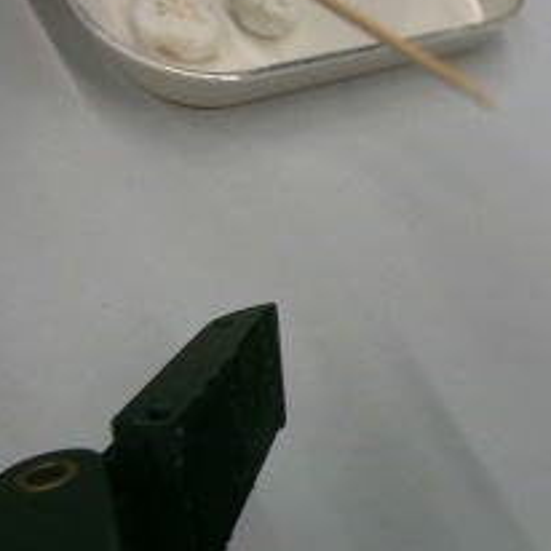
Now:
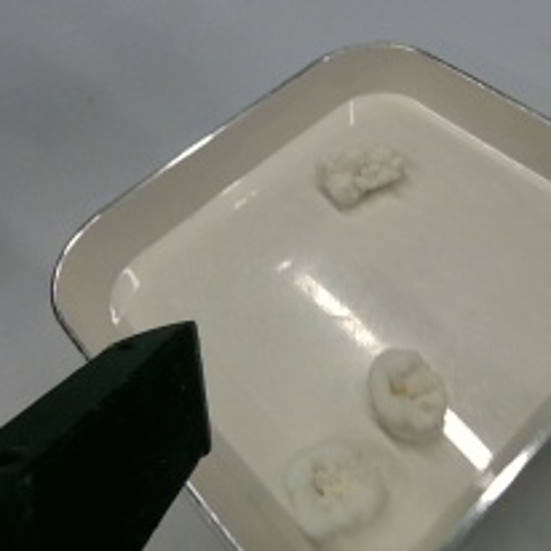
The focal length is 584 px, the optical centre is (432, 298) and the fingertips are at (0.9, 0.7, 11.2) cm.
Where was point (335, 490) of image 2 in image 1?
[175, 18]
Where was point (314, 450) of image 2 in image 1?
out of view
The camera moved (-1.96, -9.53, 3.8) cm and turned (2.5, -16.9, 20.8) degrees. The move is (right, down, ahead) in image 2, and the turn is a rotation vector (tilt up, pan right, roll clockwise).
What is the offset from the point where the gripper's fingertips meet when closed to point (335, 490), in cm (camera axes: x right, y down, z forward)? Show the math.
Match in image 1: (175, 18)
Lens distortion: small
Without the rotation = (175, 18) rotated by (-2.5, 16.9, -20.8) degrees = (294, 141)
Shift in y = 141 - 490 = -349 px
Pixels from centre = 141 - 298 = -157 px
Depth = (focal length * move down - pixels from centre * move ahead) / shift = (584 * (-9.53) - (-157) * 3.8) / (-349) = (-5565.52 - (-596.6)) / (-349) = -4968.92 / (-349) = 14.2 cm
Right of the camera = (x - centre x) * depth / focal length = (335 - 432) * 14.2 / 584 = -2.4 cm
Down from the camera = (y - centre y) * depth / focal length = (490 - 298) * 14.2 / 584 = 4.7 cm
Offset = (right, down, depth) - fingertips = (-2.4, 4.7, 14.2) - (0.9, 0.7, 11.2) = (-3.3, 4.0, 3.0) cm
Would the fingertips close on that exact spot? no
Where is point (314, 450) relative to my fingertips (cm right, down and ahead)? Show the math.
Match in image 1: out of view, so can't triangulate
Depth: about 14.5 cm
Right of the camera = (x - centre x) * depth / focal length = (314 - 432) * 14.5 / 584 = -2.9 cm
Down from the camera = (y - centre y) * depth / focal length = (450 - 298) * 14.5 / 584 = 3.8 cm
Offset = (right, down, depth) - fingertips = (-2.9, 3.8, 14.5) - (0.9, 0.7, 11.2) = (-3.8, 3.1, 3.3) cm
Would the fingertips close on that exact spot? no
